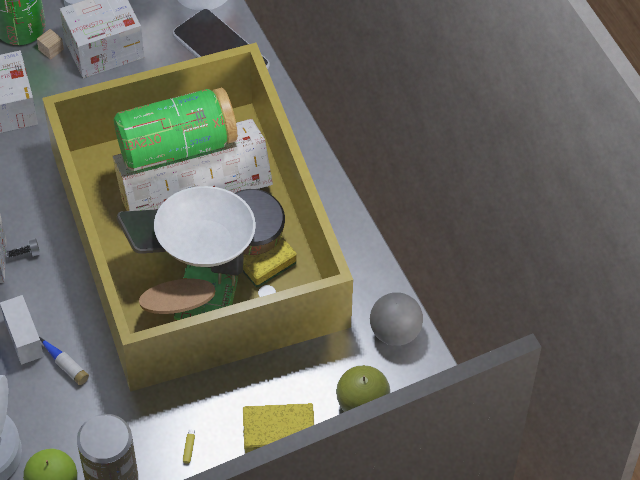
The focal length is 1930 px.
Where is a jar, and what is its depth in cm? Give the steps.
Pixel: (175, 128)
Edges: (118, 143), (233, 112)
Size in the image = √((233 - 118)² + (143 - 112)²) = 119 px
Actual size ≈ 15.5 cm
Depth = focal length · actual size / size in the image = 1930 · 15.5 / 119 = 251.4 cm
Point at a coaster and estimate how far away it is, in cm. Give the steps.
Pixel: (177, 296)
Edges: (139, 302), (214, 290)
Size in the image = √((214 - 139)² + (302 - 290)²) = 76 px
Actual size ≈ 9.8 cm
Depth = focal length · actual size / size in the image = 1930 · 9.8 / 76 = 248.9 cm
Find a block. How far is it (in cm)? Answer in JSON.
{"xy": [50, 44], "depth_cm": 274.0}
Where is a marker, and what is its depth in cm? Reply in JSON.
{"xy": [66, 363], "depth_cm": 246.9}
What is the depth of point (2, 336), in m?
2.511
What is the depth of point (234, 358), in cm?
248.7
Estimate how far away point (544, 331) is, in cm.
291.8
